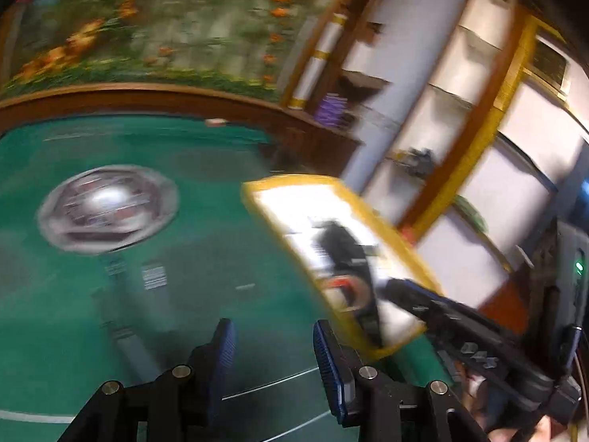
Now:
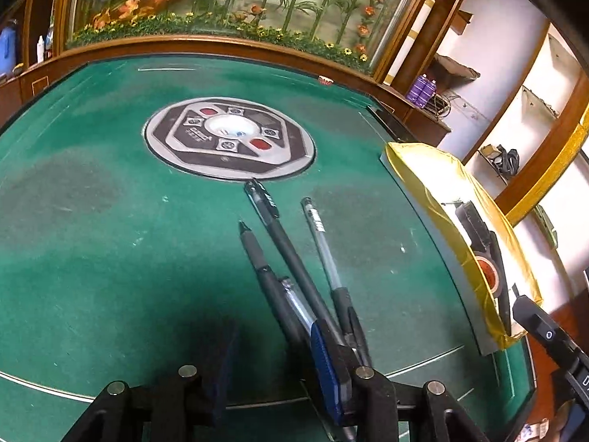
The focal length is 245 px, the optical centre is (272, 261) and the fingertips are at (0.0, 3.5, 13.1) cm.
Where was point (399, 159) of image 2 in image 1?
[253, 199]
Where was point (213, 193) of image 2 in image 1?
[82, 268]
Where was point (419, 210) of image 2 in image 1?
[276, 243]
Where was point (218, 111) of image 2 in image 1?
[99, 183]
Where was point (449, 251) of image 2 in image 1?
[305, 278]
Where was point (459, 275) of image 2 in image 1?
[317, 299]
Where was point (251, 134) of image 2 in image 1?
[118, 205]
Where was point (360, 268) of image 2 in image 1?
[198, 311]
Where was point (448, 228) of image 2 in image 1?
[300, 257]
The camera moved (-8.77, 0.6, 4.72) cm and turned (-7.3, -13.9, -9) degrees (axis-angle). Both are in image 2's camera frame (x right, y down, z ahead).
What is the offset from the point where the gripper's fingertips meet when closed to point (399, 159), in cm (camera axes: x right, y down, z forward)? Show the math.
In image 1: (253, 199)
Lens distortion: too large to triangulate
Depth ~ 26.5 cm
Right of the camera ~ 16.2 cm
Down from the camera ~ -13.0 cm
Offset = (right, down, depth) - fingertips = (16.2, -13.0, 26.5) - (0.0, 3.5, 13.1) = (16.2, -16.5, 13.4) cm
Would closing now pinch that exact spot? no
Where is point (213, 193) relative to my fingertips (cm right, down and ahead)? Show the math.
In image 1: (82, 268)
Lens distortion: too large to triangulate
Depth ~ 18.0 cm
Right of the camera ~ -4.6 cm
Down from the camera ~ -5.2 cm
Offset = (right, down, depth) - fingertips = (-4.6, -5.2, 18.0) - (0.0, 3.5, 13.1) = (-4.6, -8.7, 4.9) cm
Would closing now pinch that exact spot? no
